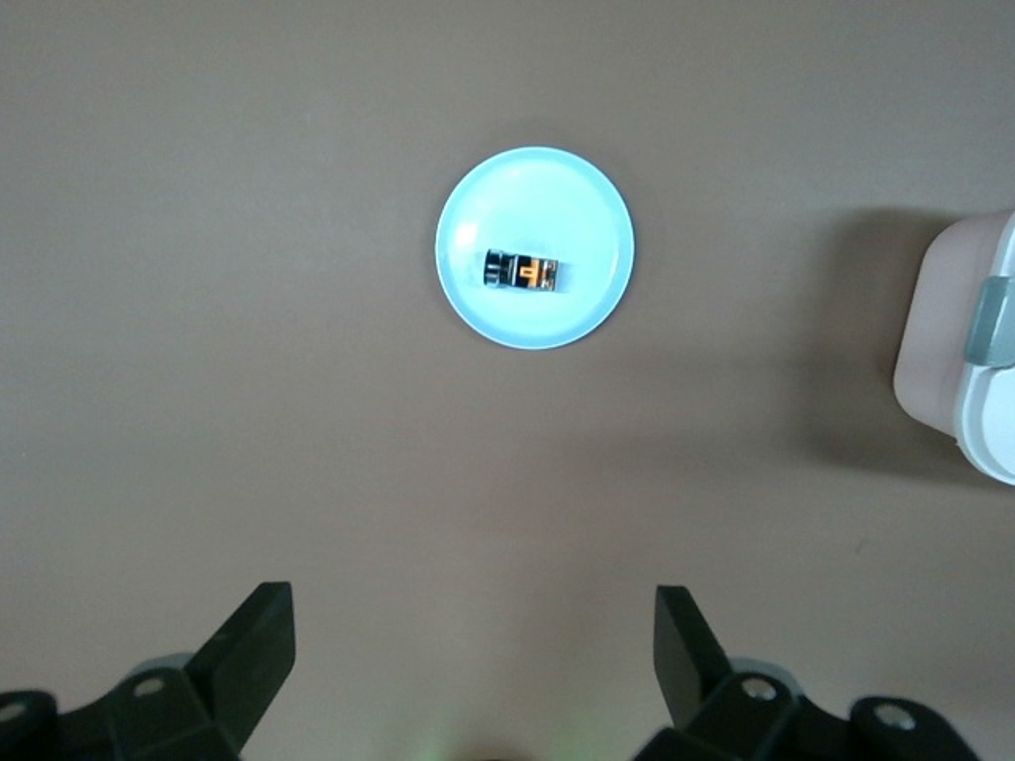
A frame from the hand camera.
[INFO] object width the blue plate: 0.184 m.
[INFO] depth to the blue plate: 0.578 m.
